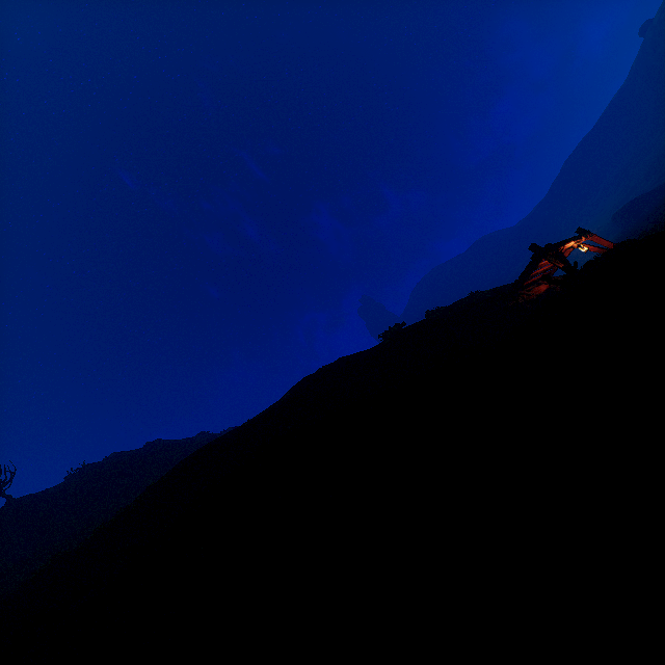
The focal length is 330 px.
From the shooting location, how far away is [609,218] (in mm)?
61250

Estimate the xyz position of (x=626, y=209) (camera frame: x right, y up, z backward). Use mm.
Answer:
(42375, 17775, -48000)

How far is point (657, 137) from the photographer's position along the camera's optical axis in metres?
64.9

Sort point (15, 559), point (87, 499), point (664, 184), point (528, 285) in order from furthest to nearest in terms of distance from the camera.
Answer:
point (664, 184)
point (87, 499)
point (15, 559)
point (528, 285)

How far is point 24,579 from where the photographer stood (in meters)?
13.3

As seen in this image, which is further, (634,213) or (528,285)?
(634,213)

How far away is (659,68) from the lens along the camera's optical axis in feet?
220

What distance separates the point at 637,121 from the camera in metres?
76.6

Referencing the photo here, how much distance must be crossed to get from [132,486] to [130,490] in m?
0.66

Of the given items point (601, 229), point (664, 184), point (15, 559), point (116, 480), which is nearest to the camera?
point (15, 559)

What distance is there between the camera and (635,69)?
76.8 m

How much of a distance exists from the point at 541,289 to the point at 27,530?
35.2 meters

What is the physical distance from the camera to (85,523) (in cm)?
2173

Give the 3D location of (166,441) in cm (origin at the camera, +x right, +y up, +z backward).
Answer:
(-1701, -1114, -3412)

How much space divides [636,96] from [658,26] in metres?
14.1

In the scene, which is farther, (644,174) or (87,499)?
(644,174)

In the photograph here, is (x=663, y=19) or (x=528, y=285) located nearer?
(x=528, y=285)

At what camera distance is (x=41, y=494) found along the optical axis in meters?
26.3

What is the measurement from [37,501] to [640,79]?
12358 centimetres

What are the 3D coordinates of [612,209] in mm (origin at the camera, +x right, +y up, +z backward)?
(54532, 23978, -64750)

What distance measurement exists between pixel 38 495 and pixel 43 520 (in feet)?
13.1

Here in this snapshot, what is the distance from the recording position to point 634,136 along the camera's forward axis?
76750 millimetres

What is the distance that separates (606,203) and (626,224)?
34038mm
